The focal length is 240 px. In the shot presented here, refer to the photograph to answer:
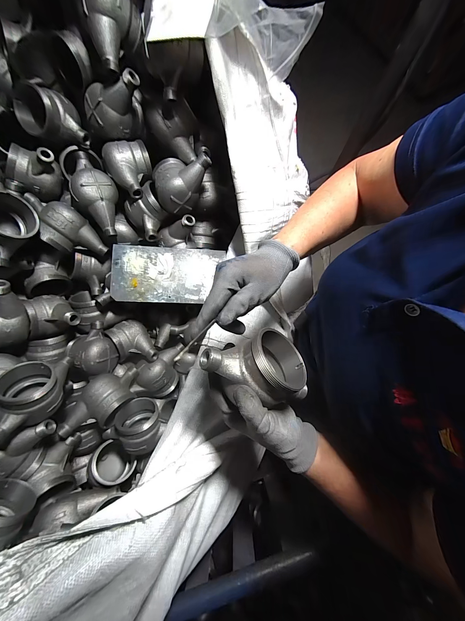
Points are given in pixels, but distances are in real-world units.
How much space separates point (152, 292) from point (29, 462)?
361 millimetres

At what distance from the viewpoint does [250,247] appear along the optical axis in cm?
47.4

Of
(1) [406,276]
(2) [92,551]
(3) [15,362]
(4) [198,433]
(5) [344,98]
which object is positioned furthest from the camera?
(5) [344,98]

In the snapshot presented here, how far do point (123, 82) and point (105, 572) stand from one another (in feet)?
2.218

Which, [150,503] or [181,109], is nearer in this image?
[150,503]

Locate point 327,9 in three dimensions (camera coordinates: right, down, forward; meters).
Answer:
(0.305, -0.965, 0.777)

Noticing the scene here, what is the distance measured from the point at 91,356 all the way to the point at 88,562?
0.313 meters

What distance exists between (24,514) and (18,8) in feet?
3.020

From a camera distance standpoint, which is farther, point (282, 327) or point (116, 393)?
point (282, 327)

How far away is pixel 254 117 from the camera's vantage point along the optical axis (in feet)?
1.360

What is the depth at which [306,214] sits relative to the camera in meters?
0.320

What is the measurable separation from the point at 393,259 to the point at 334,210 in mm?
133

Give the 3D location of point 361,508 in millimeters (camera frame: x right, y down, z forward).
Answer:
(149, 229, 279)

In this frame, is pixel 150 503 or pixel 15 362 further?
pixel 15 362

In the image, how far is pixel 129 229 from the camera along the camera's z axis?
20.62 inches

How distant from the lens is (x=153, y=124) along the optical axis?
0.442 m

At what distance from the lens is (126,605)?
0.269m

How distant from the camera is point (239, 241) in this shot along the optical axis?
0.537 m

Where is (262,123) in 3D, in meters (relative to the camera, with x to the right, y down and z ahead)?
(0.052, -0.320, 0.415)

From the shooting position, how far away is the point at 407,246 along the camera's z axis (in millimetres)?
210

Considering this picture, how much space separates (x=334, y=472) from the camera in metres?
0.284

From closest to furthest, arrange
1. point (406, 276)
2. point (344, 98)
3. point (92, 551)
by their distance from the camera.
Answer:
1. point (406, 276)
2. point (92, 551)
3. point (344, 98)

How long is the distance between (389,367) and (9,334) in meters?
0.570
